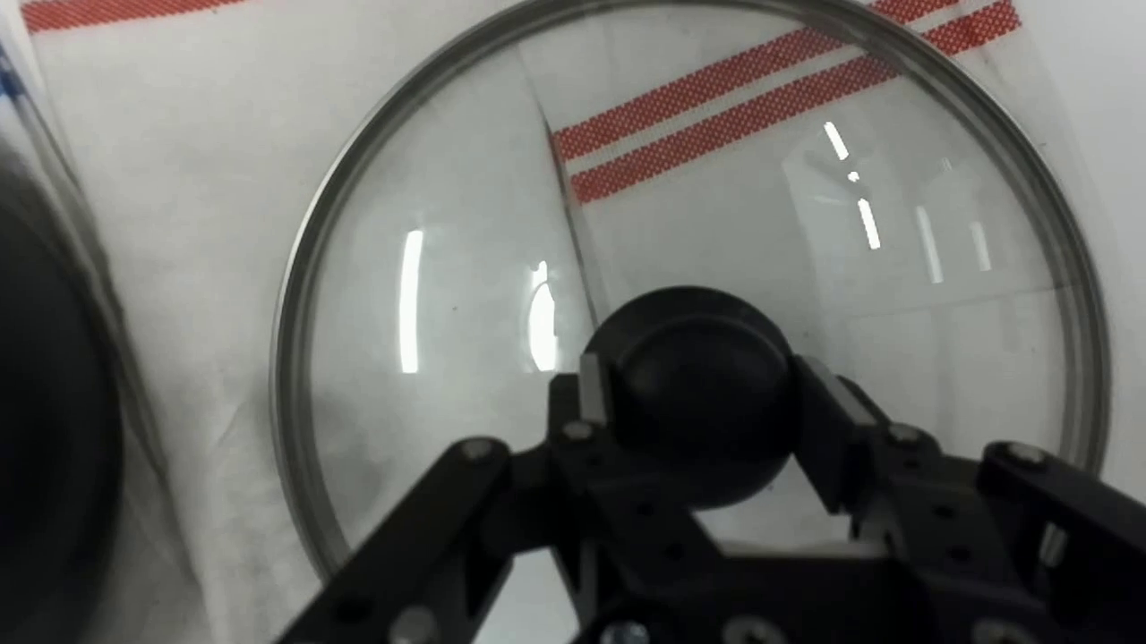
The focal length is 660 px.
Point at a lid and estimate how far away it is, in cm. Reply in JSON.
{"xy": [749, 148], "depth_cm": 20.3}
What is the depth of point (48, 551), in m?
0.184
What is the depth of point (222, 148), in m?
0.211
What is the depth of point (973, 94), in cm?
19.6
